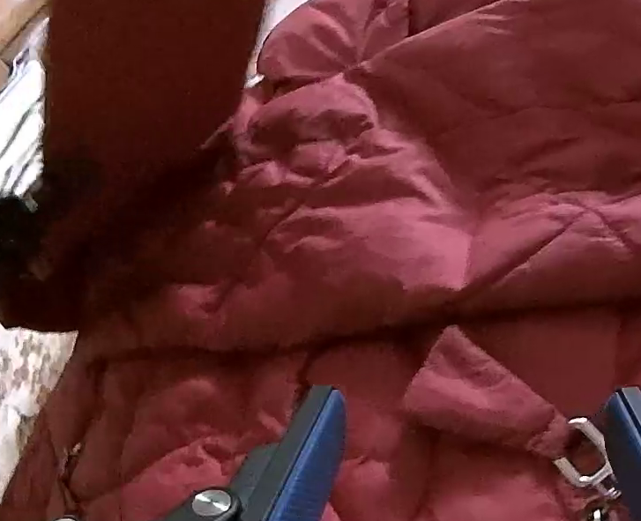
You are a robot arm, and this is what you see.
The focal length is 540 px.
| closer to camera (the surface at x=142, y=488 vs the surface at x=627, y=132) | The surface at x=627, y=132. |
| camera range to the surface at x=16, y=415 | 48.7 centimeters. |
| est. distance the surface at x=38, y=482 to the surface at x=142, y=488 | 14.0 centimeters. |
| the surface at x=515, y=288 z distance from camera | 18.0 centimeters. |
| the surface at x=63, y=468 camera depth | 31.5 centimeters. |
| the surface at x=249, y=174 distance to camera | 29.1 centimeters. |
| distance from the surface at x=627, y=132 to the surface at x=515, y=288 | 8.5 centimeters. |
